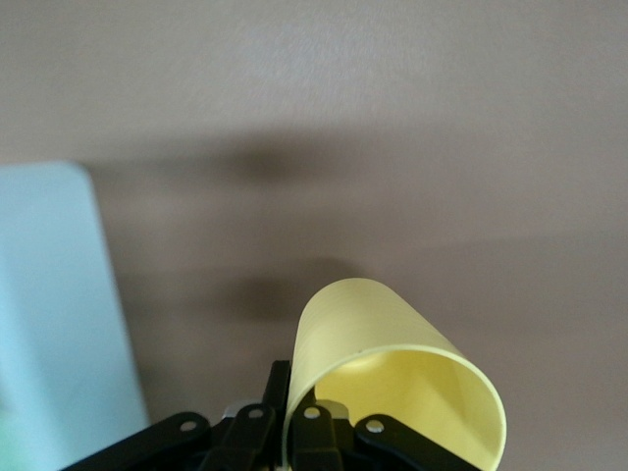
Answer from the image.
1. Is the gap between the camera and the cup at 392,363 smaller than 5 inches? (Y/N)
N
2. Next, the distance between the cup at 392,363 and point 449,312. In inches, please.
3.1 inches
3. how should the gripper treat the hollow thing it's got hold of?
keep a gentle grip on its thin wall so it doesn't get squashed or slip.
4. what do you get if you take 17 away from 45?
28
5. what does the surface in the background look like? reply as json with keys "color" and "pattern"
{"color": "greyish brown", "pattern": "plain"}
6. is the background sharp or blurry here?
soft and blurry
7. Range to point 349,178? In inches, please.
8.8 inches
